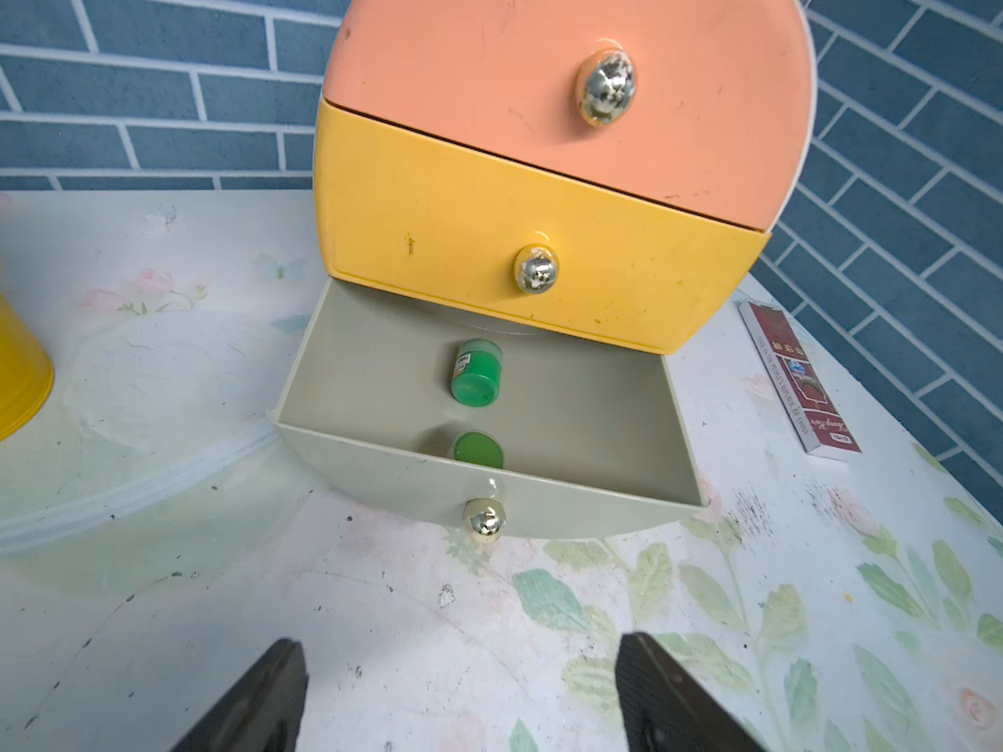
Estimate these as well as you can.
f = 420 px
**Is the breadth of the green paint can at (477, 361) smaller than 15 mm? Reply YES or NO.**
NO

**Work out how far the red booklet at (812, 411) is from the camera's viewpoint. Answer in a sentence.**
I'd estimate 419 mm.

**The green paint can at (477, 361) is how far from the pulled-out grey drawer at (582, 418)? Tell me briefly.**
85 mm

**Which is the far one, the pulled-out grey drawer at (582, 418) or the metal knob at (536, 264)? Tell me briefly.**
Probably the pulled-out grey drawer.

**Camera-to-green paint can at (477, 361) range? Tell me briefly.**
Around 291 mm.

